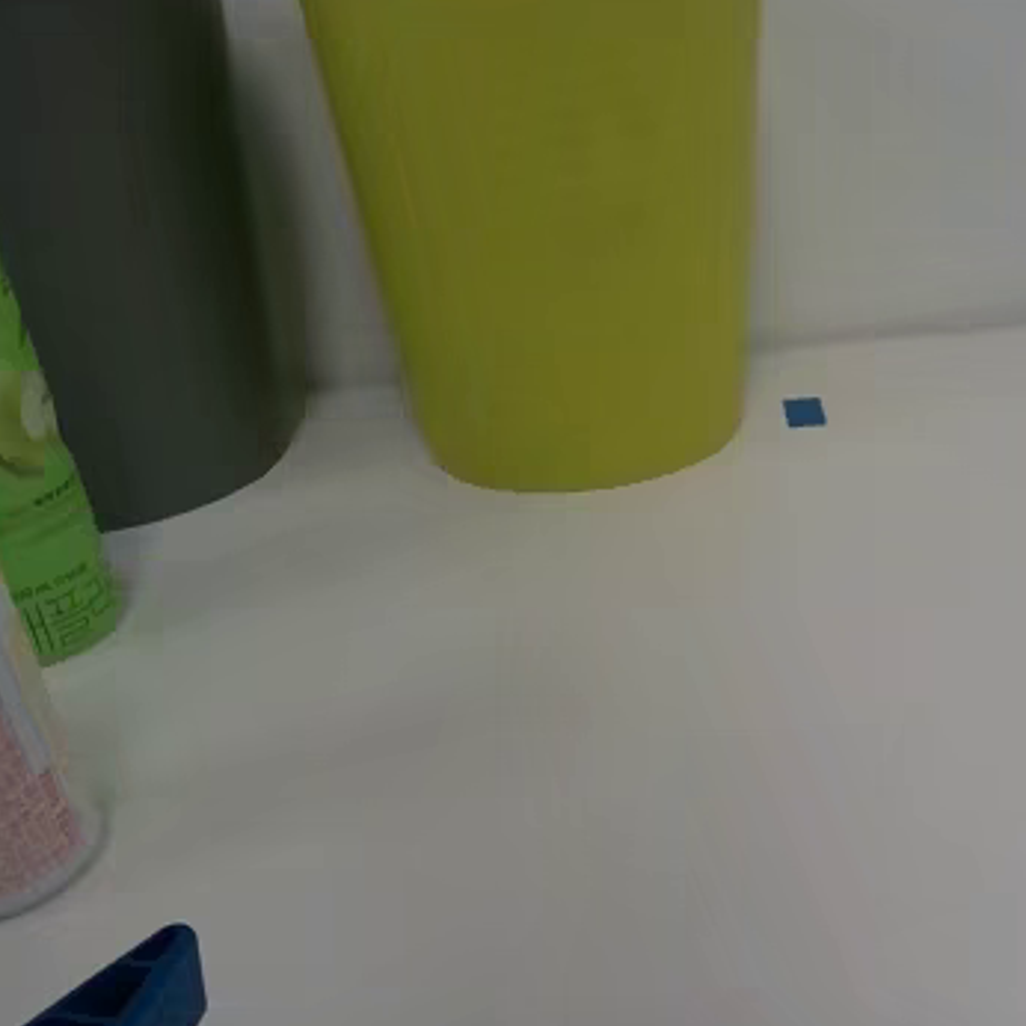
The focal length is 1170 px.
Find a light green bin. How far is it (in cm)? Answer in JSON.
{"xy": [550, 170], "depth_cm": 45.3}
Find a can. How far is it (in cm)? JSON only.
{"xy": [1, 796], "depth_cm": 29.7}
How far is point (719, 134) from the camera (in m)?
0.482
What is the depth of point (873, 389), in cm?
61.3
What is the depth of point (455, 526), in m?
0.510
